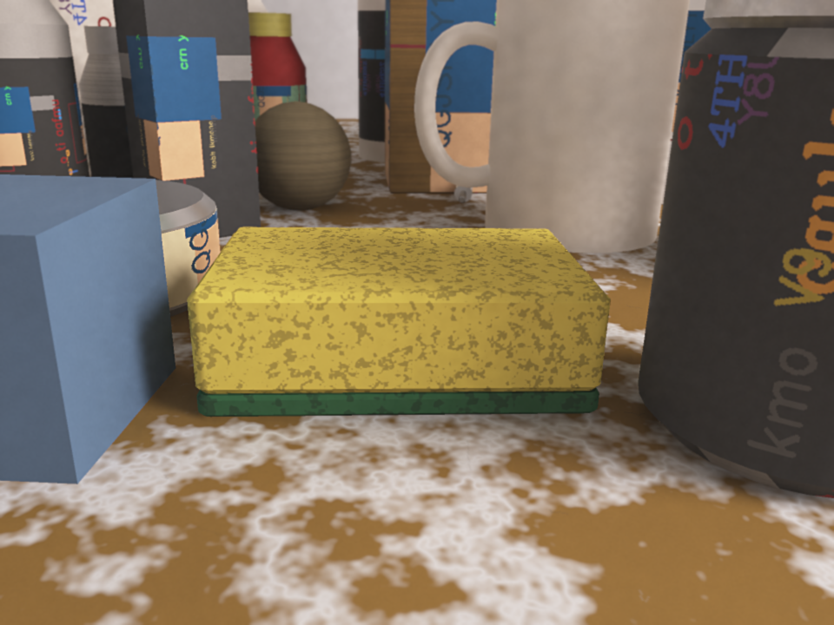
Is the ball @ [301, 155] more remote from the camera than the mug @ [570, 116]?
Yes.

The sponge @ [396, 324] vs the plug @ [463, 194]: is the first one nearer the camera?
Yes.

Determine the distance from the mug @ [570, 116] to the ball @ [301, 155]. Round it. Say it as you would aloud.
Thirteen centimetres.

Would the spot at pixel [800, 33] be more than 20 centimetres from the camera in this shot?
No.

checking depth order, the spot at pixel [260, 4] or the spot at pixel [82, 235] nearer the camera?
The spot at pixel [82, 235].

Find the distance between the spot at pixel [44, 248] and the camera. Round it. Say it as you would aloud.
Fourteen centimetres.

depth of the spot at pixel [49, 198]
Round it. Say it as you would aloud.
Seventeen centimetres.

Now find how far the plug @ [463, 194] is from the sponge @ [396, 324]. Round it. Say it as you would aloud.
Twenty-five centimetres.

